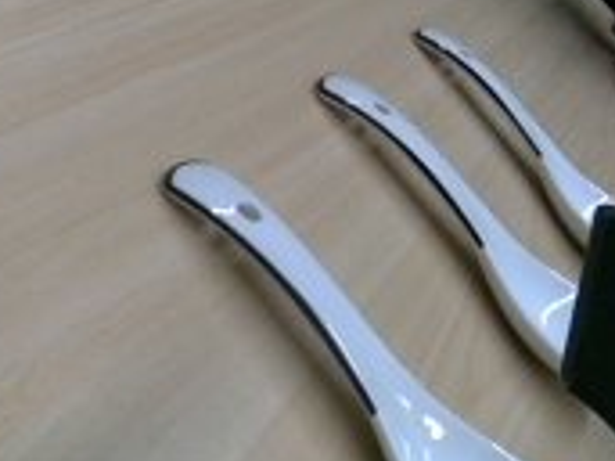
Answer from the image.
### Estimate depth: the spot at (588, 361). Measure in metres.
0.10 m

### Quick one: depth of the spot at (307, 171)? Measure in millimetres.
225 mm

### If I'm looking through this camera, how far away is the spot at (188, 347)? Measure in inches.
6 in

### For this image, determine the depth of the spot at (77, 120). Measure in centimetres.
17 cm

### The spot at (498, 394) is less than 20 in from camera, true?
yes

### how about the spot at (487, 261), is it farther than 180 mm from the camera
yes

